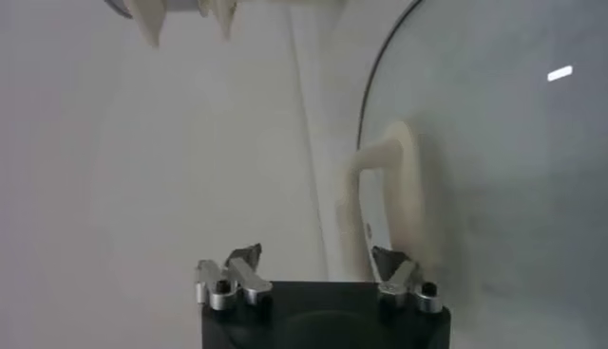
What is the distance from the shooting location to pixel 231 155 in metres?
0.557

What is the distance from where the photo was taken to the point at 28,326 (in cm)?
46.2

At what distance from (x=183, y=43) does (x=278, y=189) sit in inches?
12.19

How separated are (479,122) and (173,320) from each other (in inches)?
20.96

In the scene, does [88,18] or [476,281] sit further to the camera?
[88,18]

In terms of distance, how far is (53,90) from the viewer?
0.497 meters

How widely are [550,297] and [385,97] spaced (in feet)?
0.581

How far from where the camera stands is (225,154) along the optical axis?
1.819 ft

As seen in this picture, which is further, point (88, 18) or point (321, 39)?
point (88, 18)

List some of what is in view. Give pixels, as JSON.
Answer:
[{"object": "handle", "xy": [394, 179]}]

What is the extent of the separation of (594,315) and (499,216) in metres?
0.054

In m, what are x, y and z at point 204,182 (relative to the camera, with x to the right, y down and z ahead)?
(-0.175, 0.012, 0.541)

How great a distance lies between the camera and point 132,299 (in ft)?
1.633

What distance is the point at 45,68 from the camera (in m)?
0.497

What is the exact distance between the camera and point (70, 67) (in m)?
0.505

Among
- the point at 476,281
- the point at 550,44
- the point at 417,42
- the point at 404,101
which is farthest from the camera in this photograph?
the point at 404,101

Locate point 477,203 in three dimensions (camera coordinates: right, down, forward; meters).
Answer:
(0.099, 0.016, 0.178)

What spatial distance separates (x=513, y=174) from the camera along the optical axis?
6.01 inches
